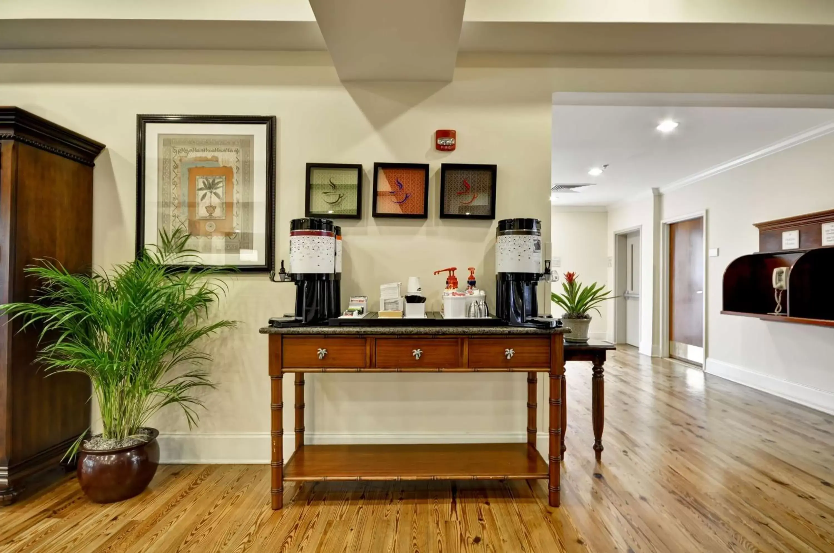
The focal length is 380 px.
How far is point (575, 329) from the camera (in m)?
2.391
